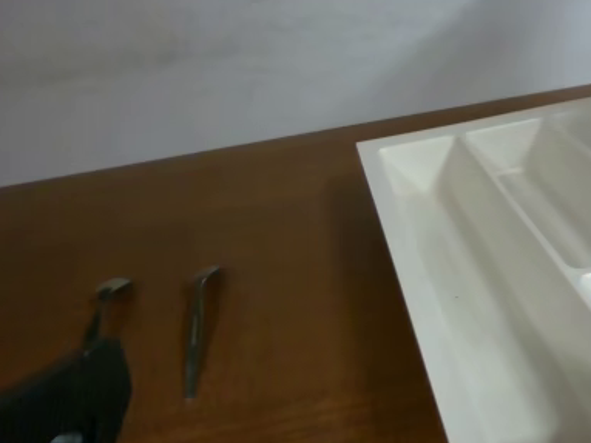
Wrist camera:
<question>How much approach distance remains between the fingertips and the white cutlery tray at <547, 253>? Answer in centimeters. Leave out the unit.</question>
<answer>17.6</answer>
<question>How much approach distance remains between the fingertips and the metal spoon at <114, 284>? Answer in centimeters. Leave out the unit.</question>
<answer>25.1</answer>
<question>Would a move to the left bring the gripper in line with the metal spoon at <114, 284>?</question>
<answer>yes</answer>
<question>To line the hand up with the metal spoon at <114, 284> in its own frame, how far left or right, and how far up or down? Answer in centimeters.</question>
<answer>left by 20.3, down by 17.6</answer>
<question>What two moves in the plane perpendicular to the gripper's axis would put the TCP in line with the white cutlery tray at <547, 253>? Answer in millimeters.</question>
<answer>right by 105, down by 95</answer>
